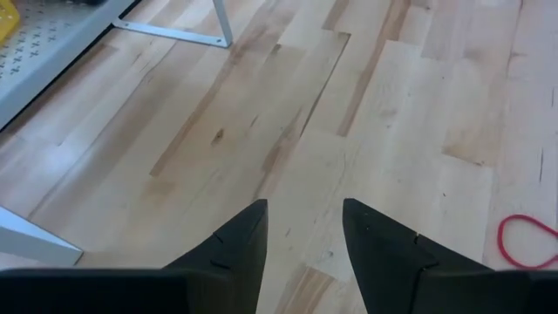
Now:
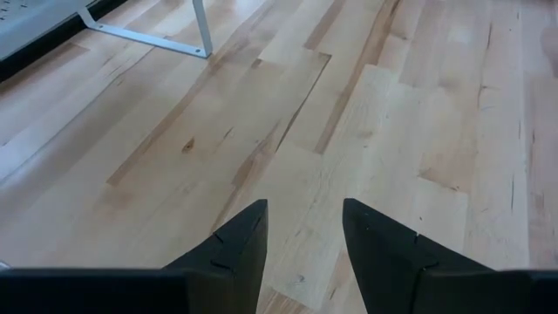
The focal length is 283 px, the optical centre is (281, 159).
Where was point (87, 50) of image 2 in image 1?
[117, 49]
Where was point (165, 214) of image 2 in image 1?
[203, 200]
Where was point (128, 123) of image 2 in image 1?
[162, 118]
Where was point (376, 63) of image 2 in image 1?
[397, 38]
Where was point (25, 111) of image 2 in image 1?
[72, 113]
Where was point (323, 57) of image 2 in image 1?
[343, 36]
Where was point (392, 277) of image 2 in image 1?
on the gripper
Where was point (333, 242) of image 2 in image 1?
hidden
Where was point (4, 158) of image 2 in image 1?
[61, 157]
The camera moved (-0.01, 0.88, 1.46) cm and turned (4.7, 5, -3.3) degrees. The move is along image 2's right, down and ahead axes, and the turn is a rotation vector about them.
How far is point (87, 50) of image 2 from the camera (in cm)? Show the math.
In image 1: (117, 49)
Lens distortion: small
With the camera's turn undone = (117, 49) rotated by (-4.7, -5, 3.3) degrees = (94, 60)
Shift in y = 60 - 50 = 10 px
Pixels from centre = 60 - 159 = -99 px
Depth = (focal length · move down - pixels from centre · move ahead) / shift = (283 · 0.88 - (-99) · 1.46) / 10 = (249.04 - (-144.54)) / 10 = 393.58 / 10 = 39.4 cm
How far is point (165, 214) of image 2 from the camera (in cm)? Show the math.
In image 1: (203, 200)
Lens distortion: small
With the camera's turn undone = (203, 200) rotated by (-4.7, -5, 3.3) degrees = (171, 220)
Shift in x = 171 - 165 = 6 px, too small to triangulate
Depth by eye ≈ 24.3 cm
